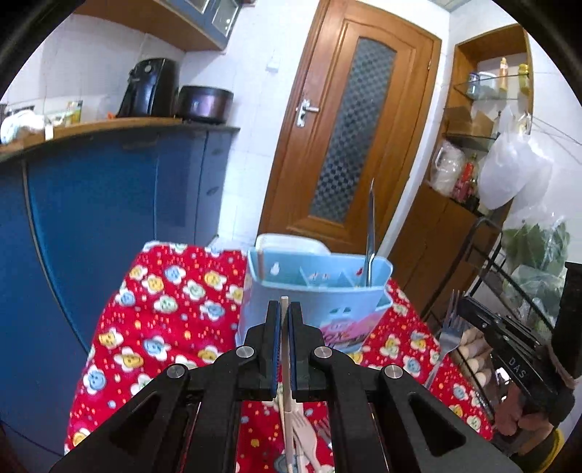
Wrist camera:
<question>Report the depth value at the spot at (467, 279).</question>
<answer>65.8 centimeters.</answer>
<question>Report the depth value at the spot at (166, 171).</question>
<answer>68.5 centimeters.</answer>
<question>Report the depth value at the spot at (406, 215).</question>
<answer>132.1 centimeters.</answer>
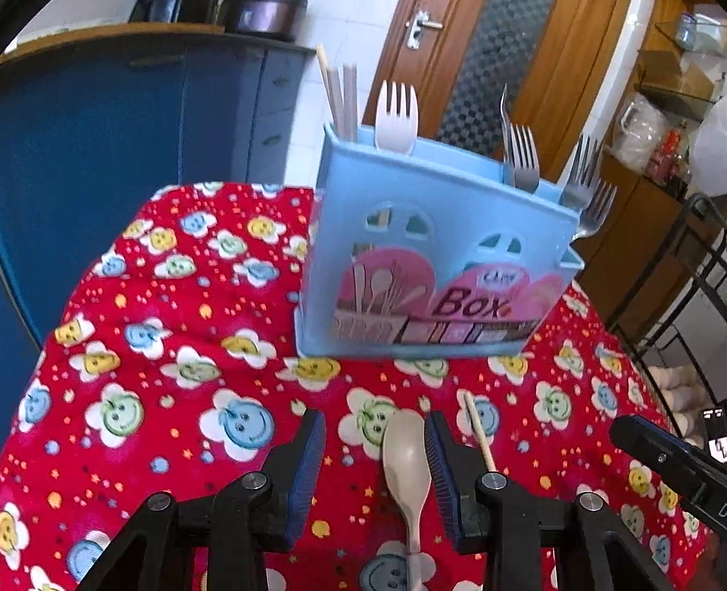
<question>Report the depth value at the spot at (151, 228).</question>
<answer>28.9 centimeters.</answer>
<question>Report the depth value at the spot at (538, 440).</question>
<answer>18.9 centimeters.</answer>
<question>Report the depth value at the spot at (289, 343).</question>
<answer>22.2 centimeters.</answer>
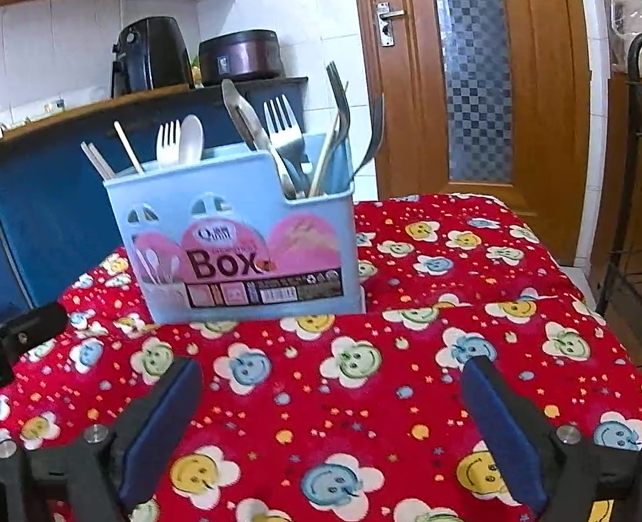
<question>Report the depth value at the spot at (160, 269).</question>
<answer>26.4 centimeters.</answer>
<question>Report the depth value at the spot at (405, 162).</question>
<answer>135.9 centimeters.</answer>
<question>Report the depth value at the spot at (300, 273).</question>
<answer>25.8 centimeters.</answer>
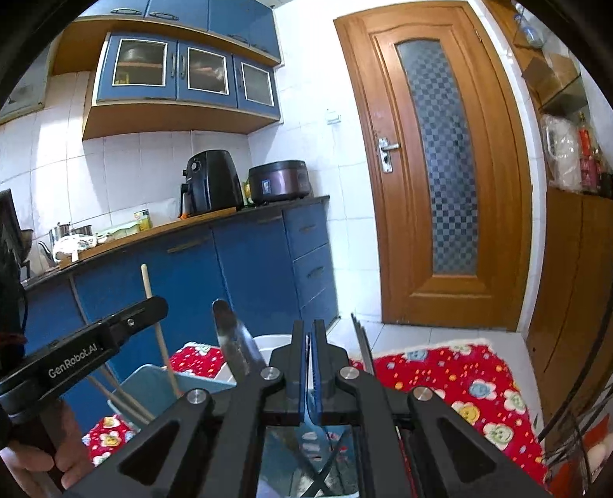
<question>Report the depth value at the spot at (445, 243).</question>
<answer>105.8 centimeters.</answer>
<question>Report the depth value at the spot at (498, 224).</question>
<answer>87.9 centimeters.</answer>
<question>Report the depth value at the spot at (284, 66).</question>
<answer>121.2 centimeters.</answer>
